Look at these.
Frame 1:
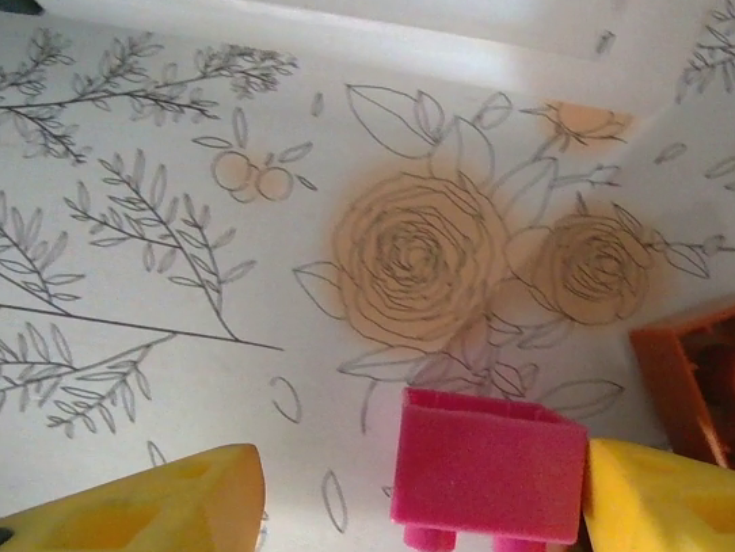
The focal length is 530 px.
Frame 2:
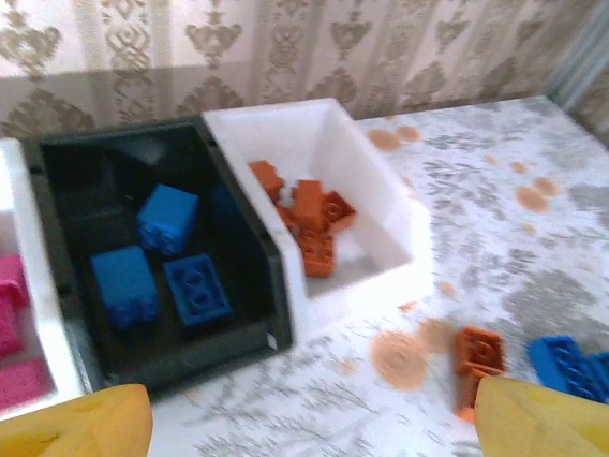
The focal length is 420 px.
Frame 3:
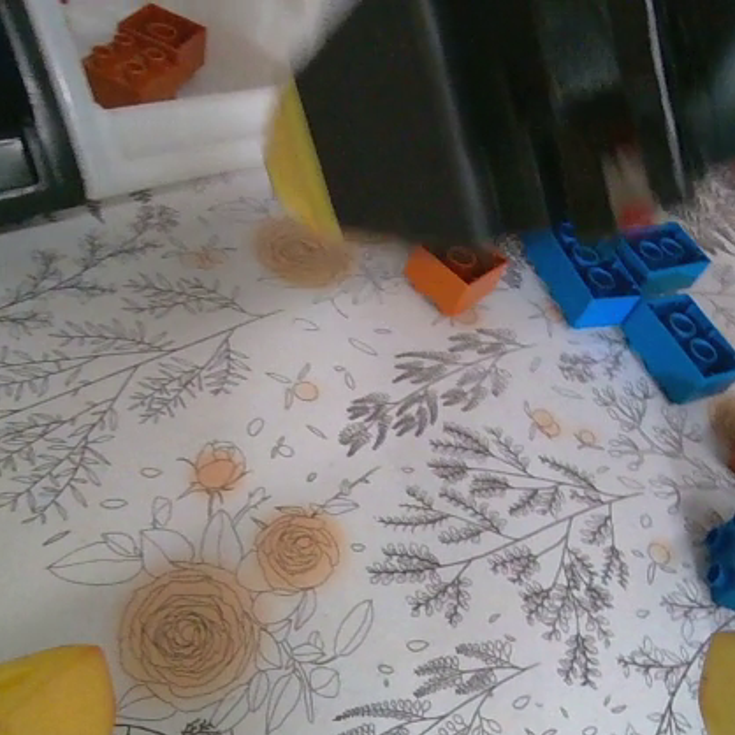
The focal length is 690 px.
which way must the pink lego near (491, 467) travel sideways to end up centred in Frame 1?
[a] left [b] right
a
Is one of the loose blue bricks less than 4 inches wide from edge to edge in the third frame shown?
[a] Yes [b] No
a
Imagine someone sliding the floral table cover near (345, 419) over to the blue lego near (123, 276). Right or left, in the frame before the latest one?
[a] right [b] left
b
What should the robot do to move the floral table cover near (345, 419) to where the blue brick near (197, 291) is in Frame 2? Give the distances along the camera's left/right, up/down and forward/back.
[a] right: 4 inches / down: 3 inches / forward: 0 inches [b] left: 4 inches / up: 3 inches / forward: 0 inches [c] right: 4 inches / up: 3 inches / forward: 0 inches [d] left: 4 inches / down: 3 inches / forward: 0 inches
b
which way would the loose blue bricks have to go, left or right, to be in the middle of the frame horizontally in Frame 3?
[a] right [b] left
b
